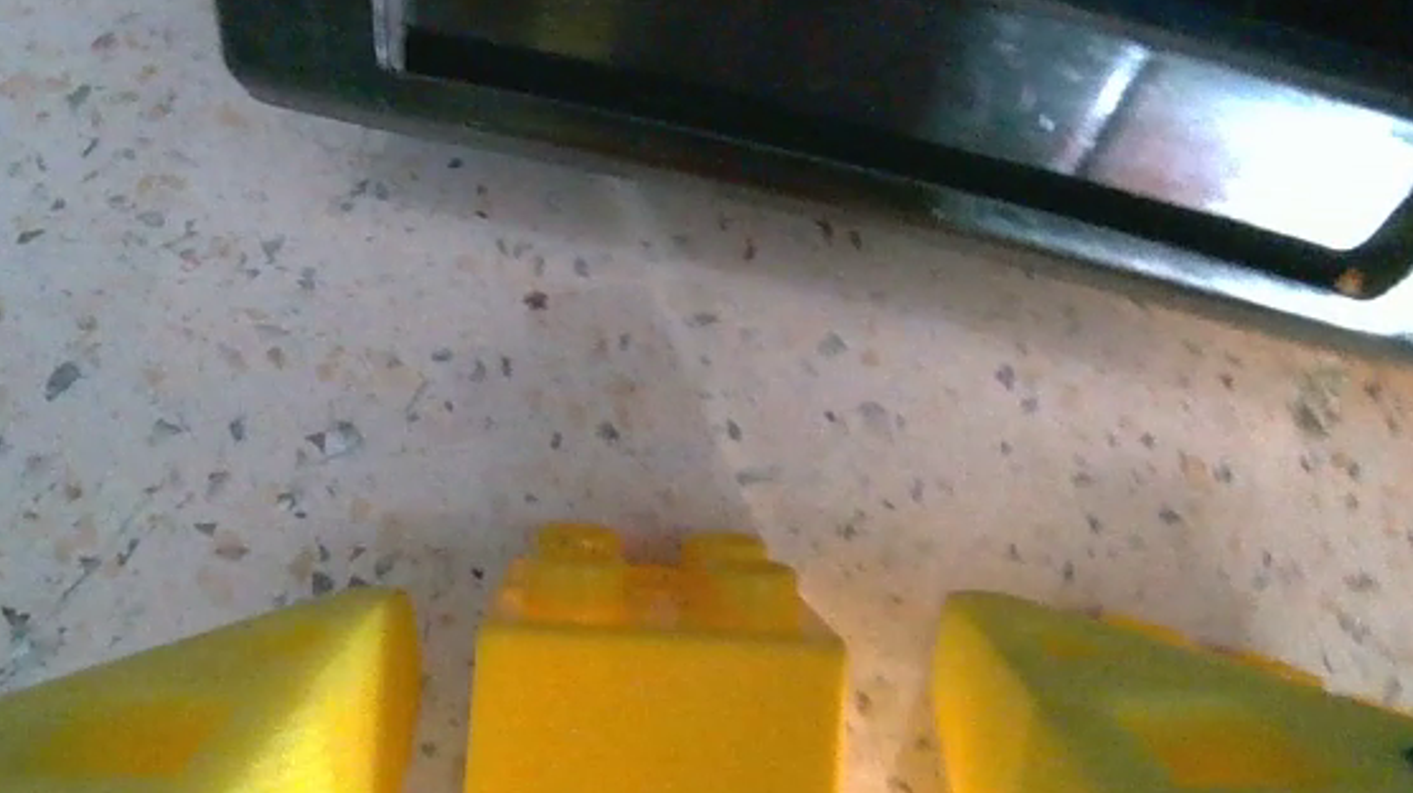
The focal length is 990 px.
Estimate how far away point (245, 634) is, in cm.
7.9
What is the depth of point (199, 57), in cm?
11.6
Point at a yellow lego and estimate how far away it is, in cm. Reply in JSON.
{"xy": [656, 705], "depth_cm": 8.2}
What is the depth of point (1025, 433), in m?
0.119
